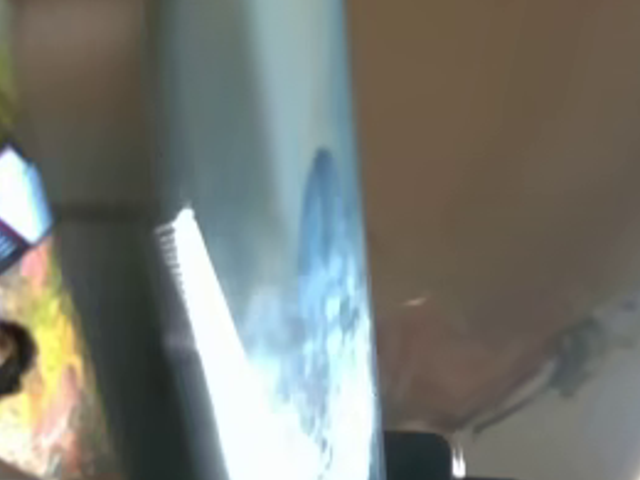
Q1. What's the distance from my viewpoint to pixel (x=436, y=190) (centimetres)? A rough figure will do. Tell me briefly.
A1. Judging by eye, pixel (x=436, y=190) is 92 cm from the camera.

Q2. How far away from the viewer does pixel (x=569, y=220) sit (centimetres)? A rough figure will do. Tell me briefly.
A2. The depth of pixel (x=569, y=220) is 92 cm.

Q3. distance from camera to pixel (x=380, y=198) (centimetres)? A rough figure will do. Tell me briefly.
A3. The depth of pixel (x=380, y=198) is 93 cm.

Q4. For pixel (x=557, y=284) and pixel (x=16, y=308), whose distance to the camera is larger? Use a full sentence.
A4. Measured from the camera, the farther of pixel (x=557, y=284) and pixel (x=16, y=308) is pixel (x=16, y=308).

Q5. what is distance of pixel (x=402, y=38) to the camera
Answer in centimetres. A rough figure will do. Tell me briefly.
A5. Looking through the camera, pixel (x=402, y=38) is about 83 cm away.

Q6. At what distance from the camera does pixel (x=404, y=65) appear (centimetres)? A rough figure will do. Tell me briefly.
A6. Pixel (x=404, y=65) sits 84 cm from the camera.

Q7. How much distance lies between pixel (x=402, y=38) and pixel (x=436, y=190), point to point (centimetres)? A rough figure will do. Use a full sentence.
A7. A string stretched from pixel (x=402, y=38) to pixel (x=436, y=190) would measure 18 cm.

